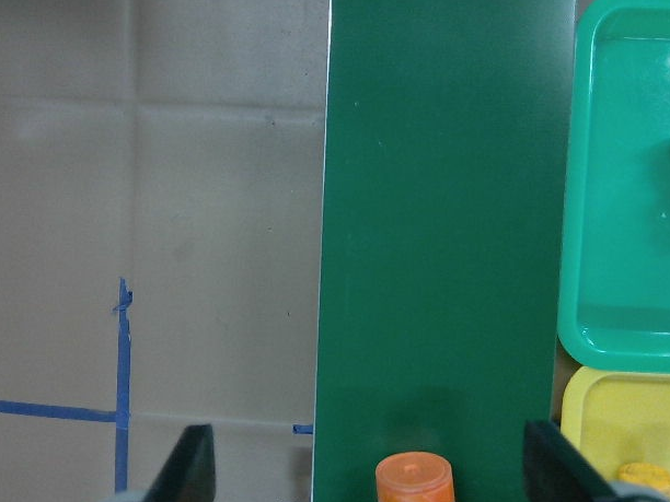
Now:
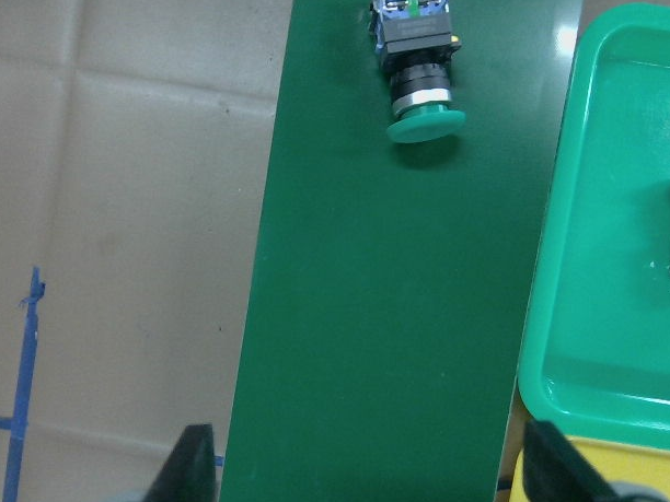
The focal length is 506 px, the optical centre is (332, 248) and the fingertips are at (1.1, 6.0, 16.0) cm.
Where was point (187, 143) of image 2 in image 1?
[242, 156]
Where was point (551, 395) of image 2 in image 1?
[587, 338]
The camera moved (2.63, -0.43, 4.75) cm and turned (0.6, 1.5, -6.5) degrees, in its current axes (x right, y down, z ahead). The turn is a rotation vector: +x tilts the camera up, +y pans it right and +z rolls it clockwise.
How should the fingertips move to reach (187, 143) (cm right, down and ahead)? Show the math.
Match in image 1: (242, 156)
Lens distortion: small
Corrected for the turn = (242, 156) rotated by (-0.6, -1.5, 6.5) degrees = (239, 151)
Parallax in x = 239 − 187 = 52 px
Pixels from centre = 239 − 332 = -93 px
Depth = (focal length × move right − pixels from centre × move ahead) / parallax = (506 × 2.63 − (-93) × 4.75) / 52 = (1330.78 − (-441.75)) / 52 = 1772.53 / 52 = 34.1 cm
Right of the camera = (x − centre x) × depth / focal length = (187 − 332) × 34.1 / 506 = -9.8 cm
Down from the camera = (y − centre y) × depth / focal length = (143 − 248) × 34.1 / 506 = -7.1 cm
Offset = (right, down, depth) − fingertips = (-9.8, -7.1, 34.1) − (1.1, 6.0, 16.0) = (-10.9, -13.1, 18.1) cm
Would closing now pinch that exact spot? no
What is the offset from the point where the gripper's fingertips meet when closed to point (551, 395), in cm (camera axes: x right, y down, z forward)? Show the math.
Match in image 1: (587, 338)
Lens distortion: small
Corrected for the turn = (587, 338) rotated by (-0.6, -1.5, 6.5) degrees = (559, 370)
Parallax in y = 370 − 395 = -25 px
Pixels from centre = 370 − 248 = 122 px
Depth = (focal length × move down − pixels from centre × move ahead) / parallax = (506 × (-0.43) − 122 × 4.75) / (-25) = (-217.58 − 579.5) / (-25) = -797.08 / (-25) = 31.9 cm
Right of the camera = (x − centre x) × depth / focal length = (551 − 332) × 31.9 / 506 = 13.8 cm
Down from the camera = (y − centre y) × depth / focal length = (395 − 248) × 31.9 / 506 = 9.3 cm
Offset = (right, down, depth) − fingertips = (13.8, 9.3, 31.9) − (1.1, 6.0, 16.0) = (12.7, 3.3, 15.9) cm
Would closing now pinch that exact spot? no
